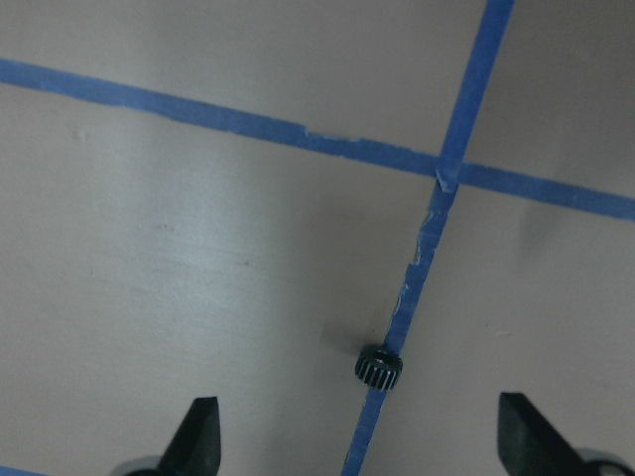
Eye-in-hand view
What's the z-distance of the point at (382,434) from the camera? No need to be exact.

roughly 256 mm

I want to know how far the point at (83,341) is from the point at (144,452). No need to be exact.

roughly 80 mm

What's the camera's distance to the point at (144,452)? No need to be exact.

roughly 270 mm

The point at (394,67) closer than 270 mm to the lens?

yes

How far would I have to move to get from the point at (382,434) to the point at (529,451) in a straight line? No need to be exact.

roughly 145 mm

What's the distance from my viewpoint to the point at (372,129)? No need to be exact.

roughly 193 mm

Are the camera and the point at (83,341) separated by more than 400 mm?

no

